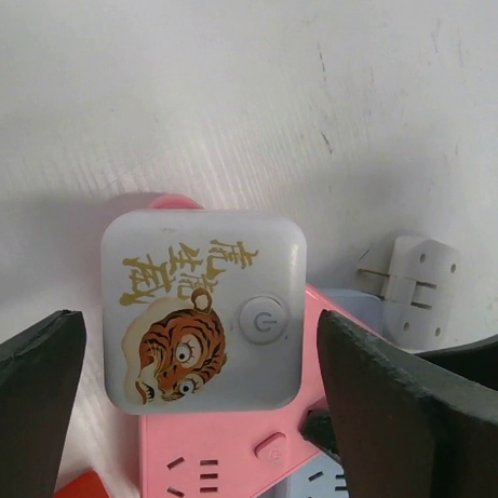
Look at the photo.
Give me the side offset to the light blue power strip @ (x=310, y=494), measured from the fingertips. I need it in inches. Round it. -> Just about 2 inches right.
